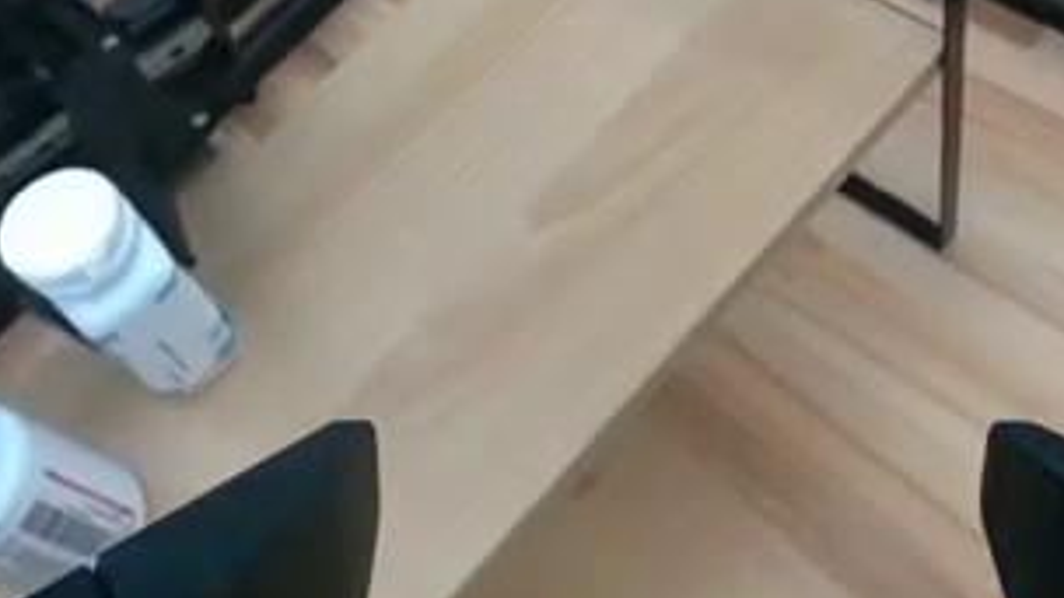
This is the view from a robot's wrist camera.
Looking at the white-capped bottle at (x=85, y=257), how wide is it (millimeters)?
38
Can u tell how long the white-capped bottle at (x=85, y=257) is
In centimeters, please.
9
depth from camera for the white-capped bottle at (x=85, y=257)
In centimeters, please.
35
